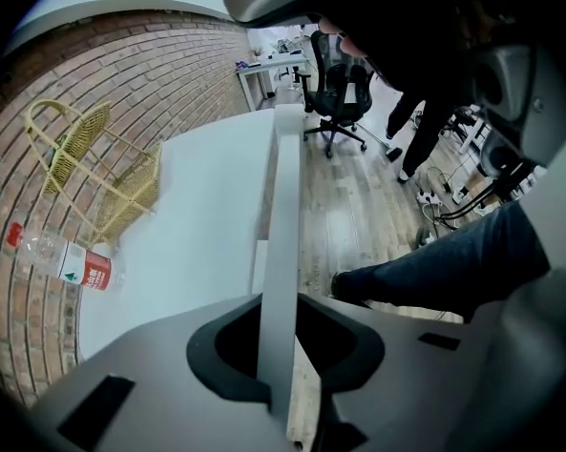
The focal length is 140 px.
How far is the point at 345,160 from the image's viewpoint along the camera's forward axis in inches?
47.83

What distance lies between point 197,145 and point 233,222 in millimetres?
290

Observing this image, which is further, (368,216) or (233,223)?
(368,216)

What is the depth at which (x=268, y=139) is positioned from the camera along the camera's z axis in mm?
280

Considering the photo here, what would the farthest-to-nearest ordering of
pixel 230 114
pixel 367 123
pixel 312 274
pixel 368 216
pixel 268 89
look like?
1. pixel 268 89
2. pixel 367 123
3. pixel 230 114
4. pixel 368 216
5. pixel 312 274

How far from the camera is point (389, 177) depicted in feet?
3.494

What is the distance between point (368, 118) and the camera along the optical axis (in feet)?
5.063

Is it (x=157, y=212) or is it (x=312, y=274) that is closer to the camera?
(x=157, y=212)

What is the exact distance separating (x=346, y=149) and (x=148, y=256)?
163.3 centimetres

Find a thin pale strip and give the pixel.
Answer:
(282,215)

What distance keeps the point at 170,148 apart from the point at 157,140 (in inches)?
12.56

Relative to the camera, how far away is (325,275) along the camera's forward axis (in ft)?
2.739

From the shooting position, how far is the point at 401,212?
918 mm

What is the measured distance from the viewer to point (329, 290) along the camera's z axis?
79.3 cm

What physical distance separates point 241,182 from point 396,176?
1410mm

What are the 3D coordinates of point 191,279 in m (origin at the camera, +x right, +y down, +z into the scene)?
(-0.126, 0.075, 0.174)

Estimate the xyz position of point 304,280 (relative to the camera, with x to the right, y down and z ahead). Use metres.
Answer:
(0.133, 0.333, 0.841)

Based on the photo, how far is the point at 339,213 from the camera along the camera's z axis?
0.997m
